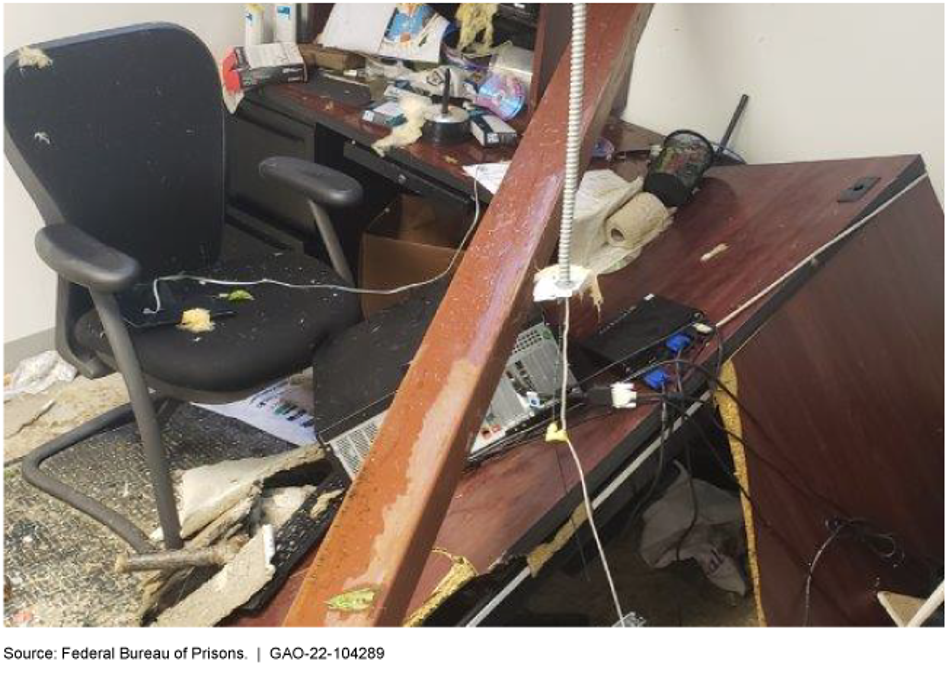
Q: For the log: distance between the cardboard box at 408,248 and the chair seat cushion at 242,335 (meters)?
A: It comes to 0.53 m.
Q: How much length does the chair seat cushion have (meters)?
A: 0.49 m end to end.
